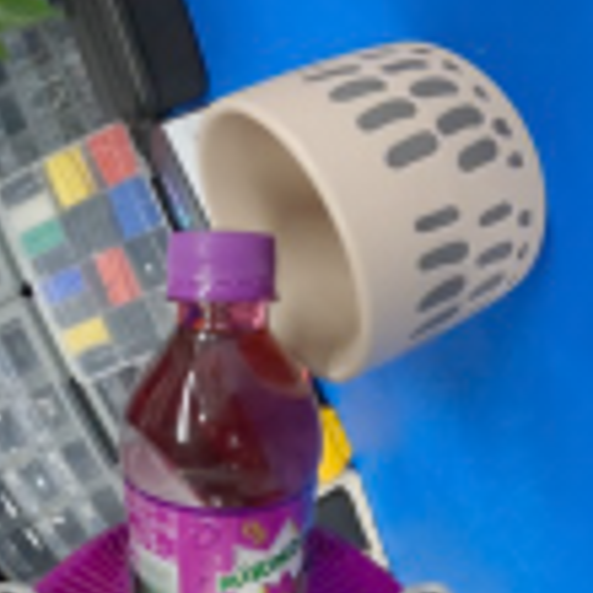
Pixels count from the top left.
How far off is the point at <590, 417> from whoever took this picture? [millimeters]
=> 162 mm, roughly.
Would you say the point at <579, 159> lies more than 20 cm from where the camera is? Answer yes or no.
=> No.
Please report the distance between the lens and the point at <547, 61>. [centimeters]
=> 11.8 cm from the camera.
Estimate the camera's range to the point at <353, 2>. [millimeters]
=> Depth: 175 mm.
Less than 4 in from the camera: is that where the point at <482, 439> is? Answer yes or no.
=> No.
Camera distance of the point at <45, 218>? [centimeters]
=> It's about 35.0 cm away.
